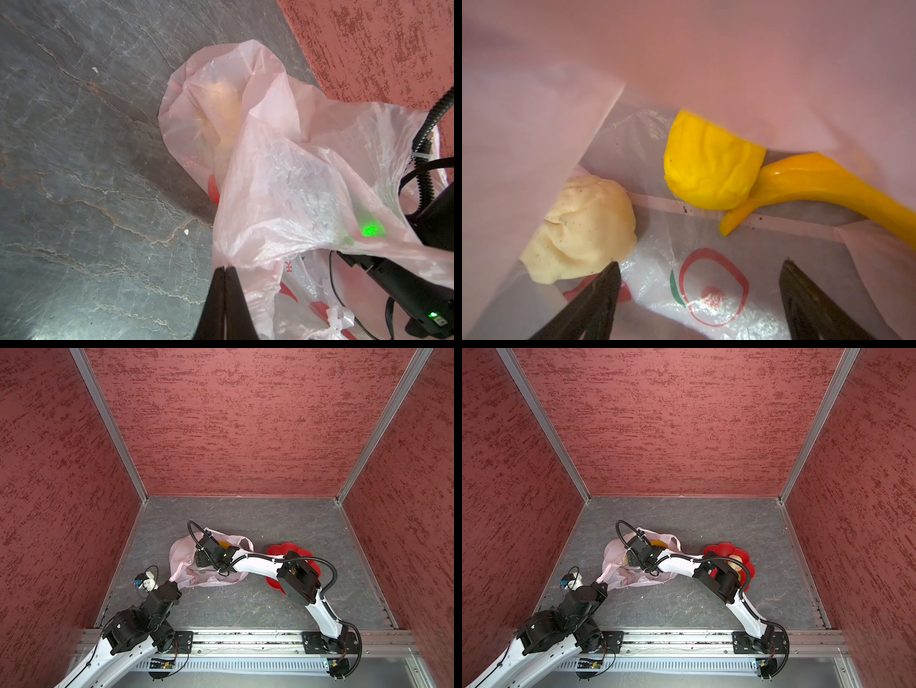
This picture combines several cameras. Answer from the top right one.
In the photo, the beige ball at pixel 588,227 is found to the left of the gripper.
